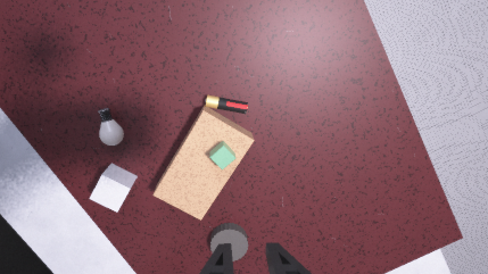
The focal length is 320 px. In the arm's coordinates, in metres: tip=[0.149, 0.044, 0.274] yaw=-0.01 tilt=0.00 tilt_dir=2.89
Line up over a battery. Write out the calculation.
Battery: at (226, 104)
Where the gripper would land: (224, 96)
Offset right in the picture ≈ 0.003 m
Offset up in the picture ≈ -0.006 m
Picture right, in the arm's axes = (cos(yaw), sin(yaw)) = (cos(-0.01), sin(-0.01)) = (1.000, -0.010)
Picture up, in the arm's axes = (-sin(yaw), cos(yaw)) = (0.010, 1.000)
Move = offset right · picture right + offset up · picture up = 0.003 · (1.000, -0.010) + (-0.006) · (0.010, 1.000) = (0.003, -0.006) m
New position = tip + move = (0.149, 0.044) + (0.003, -0.006) = (0.152, 0.038) m
Length of the move = √(0.003² + (-0.006)²) = 0.007 m
Lined up before the move (within 0.02 m)? 0.007 < 0.02, so yes
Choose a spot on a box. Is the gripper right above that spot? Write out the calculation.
Box: at (195, 166)
Where the gripper would land: (224, 96)
Offset right in the picture ≈ -0.036 m
Offset up in the picture ≈ -0.077 m
Picture right, in the arm's axes = (cos(yaw), sin(yaw)) = (cos(-0.01), sin(-0.01)) = (1.000, -0.010)
Picture up, in the arm's axes = (-sin(yaw), cos(yaw)) = (0.010, 1.000)
Move = offset right · picture right + offset up · picture up = -0.036 · (1.000, -0.010) + (-0.077) · (0.010, 1.000) = (-0.037, -0.077) m
New position = tip + move = (0.149, 0.044) + (-0.037, -0.077) = (0.112, -0.033) m
Length of the move = √((-0.037)² + (-0.077)²) = 0.085 m
Lined up (within 0.02 m)? 0.085 ≥ 0.02, so no
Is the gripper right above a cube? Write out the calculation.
Cube: at (222, 155)
Where the gripper would land: (224, 96)
Offset right in the picture ≈ -0.004 m
Offset up in the picture ≈ -0.056 m
Picture right, in the arm's axes = (cos(yaw), sin(yaw)) = (cos(-0.01), sin(-0.01)) = (1.000, -0.010)
Picture up, in the arm's axes = (-sin(yaw), cos(yaw)) = (0.010, 1.000)
Move = offset right · picture right + offset up · picture up = -0.004 · (1.000, -0.010) + (-0.056) · (0.010, 1.000) = (-0.005, -0.056) m
New position = tip + move = (0.149, 0.044) + (-0.005, -0.056) = (0.144, -0.012) m
Length of the move = √((-0.005)² + (-0.056)²) = 0.056 m
Lined up (within 0.02 m)? 0.056 ≥ 0.02, so no
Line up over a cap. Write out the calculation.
Cap: at (232, 237)
Where the gripper would land: (224, 96)
Offset right in the picture ≈ 0.009 m
Offset up in the picture ≈ -0.188 m
Picture right, in the arm's axes = (cos(yaw), sin(yaw)) = (cos(-0.01), sin(-0.01)) = (1.000, -0.010)
Picture up, in the arm's axes = (-sin(yaw), cos(yaw)) = (0.010, 1.000)
Move = offset right · picture right + offset up · picture up = 0.009 · (1.000, -0.010) + (-0.188) · (0.010, 1.000) = (0.007, -0.188) m
New position = tip + move = (0.149, 0.044) + (0.007, -0.188) = (0.156, -0.144) m
Length of the move = √(0.007² + (-0.188)²) = 0.188 m
Lined up before the move (within 0.02 m)? 0.188 ≥ 0.02, so no
